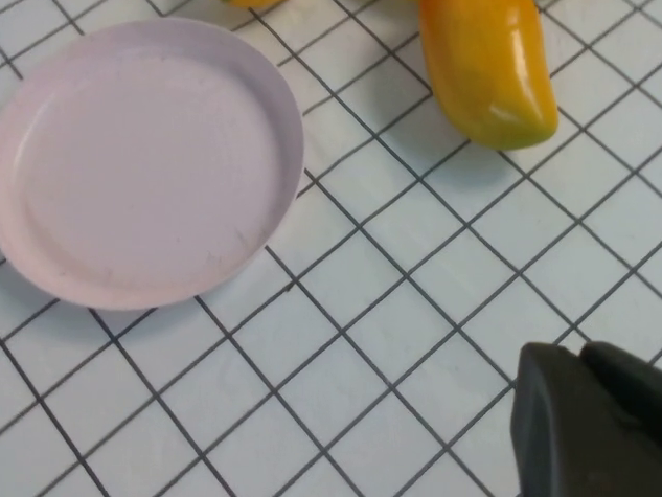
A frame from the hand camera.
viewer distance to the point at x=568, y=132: 37.6cm
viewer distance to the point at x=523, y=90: 34.1cm
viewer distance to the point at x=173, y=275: 35.8cm
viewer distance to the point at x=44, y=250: 36.6cm
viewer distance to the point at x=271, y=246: 36.5cm
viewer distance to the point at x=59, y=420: 33.9cm
